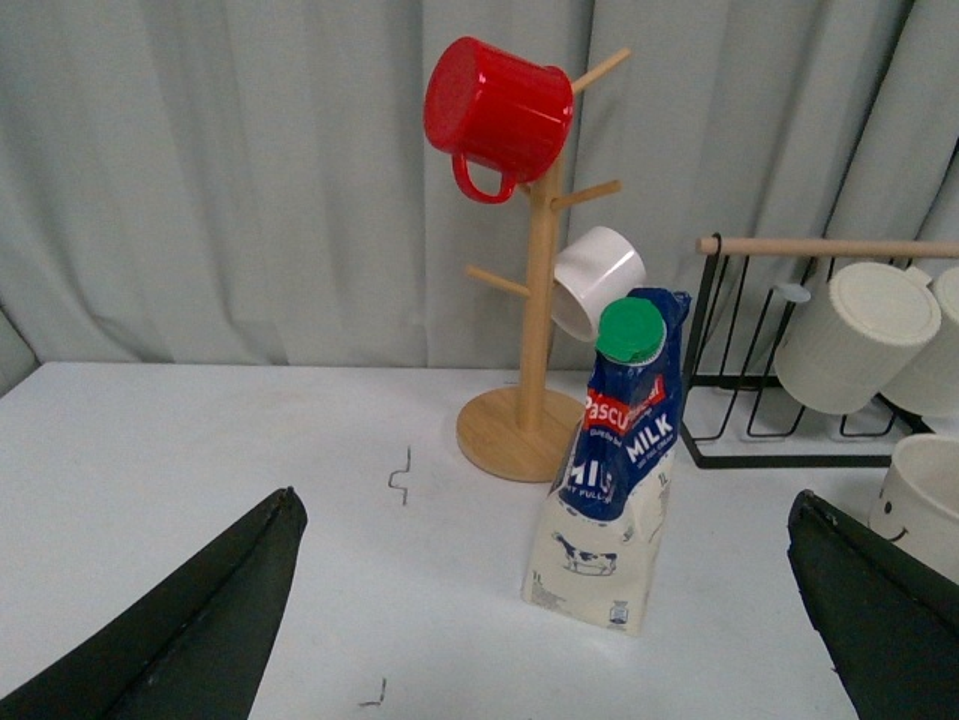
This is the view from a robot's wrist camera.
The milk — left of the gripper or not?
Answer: No.
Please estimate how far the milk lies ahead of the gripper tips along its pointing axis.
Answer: ~15.8 cm.
